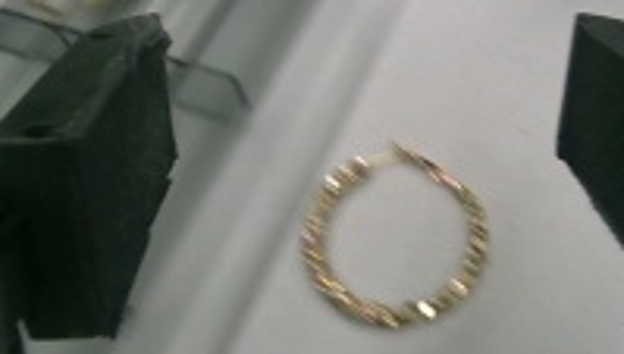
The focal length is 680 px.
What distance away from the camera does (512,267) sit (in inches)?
6.29

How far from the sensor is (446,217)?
0.169m

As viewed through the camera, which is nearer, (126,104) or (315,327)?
(126,104)

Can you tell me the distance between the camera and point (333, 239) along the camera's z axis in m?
0.172

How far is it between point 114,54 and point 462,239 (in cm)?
10.1

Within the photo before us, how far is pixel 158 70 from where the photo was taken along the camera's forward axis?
10.3 centimetres

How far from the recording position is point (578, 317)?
0.497 ft

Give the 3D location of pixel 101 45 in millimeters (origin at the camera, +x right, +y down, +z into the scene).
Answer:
(-30, -19, 98)

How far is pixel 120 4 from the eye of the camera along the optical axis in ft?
0.726

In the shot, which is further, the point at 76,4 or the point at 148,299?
the point at 76,4

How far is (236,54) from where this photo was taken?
17.9cm

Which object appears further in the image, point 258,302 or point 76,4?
point 76,4

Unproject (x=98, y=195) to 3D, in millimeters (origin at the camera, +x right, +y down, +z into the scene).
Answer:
(-25, 2, 81)

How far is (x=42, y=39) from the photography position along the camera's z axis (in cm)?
20.3

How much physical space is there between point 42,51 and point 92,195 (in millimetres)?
149

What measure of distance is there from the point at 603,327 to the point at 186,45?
5.51 inches

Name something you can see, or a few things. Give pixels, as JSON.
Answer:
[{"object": "gold ring", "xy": [396, 239]}]

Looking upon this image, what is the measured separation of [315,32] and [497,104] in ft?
0.195
